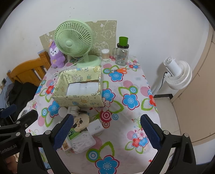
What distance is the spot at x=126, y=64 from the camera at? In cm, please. 51.9 centimetres
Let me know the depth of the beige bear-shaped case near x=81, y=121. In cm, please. 29.0 centimetres
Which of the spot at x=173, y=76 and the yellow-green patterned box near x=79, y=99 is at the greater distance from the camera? the spot at x=173, y=76
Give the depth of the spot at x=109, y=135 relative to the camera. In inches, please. 11.0 inches
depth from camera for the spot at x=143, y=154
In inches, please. 8.7 inches
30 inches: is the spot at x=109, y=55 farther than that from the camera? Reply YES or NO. NO
